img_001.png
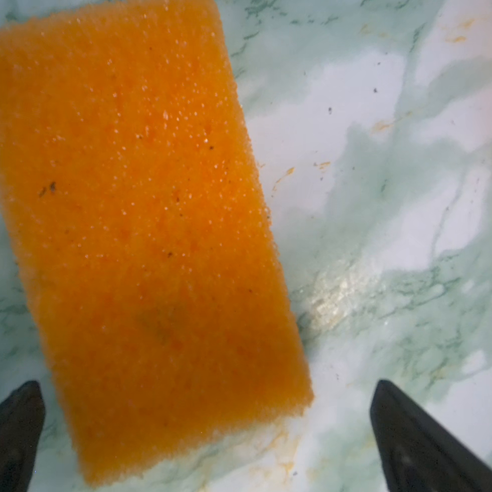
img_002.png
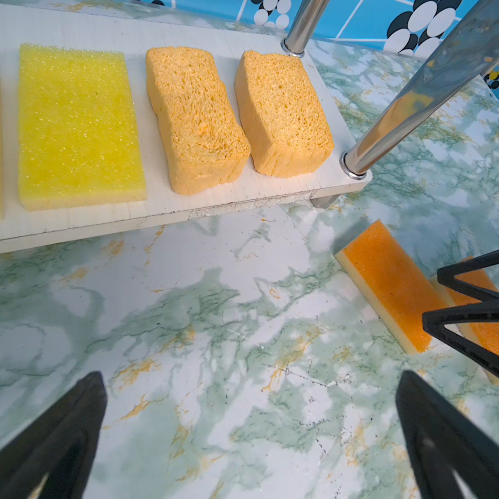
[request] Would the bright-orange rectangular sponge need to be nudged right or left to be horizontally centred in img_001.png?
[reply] right
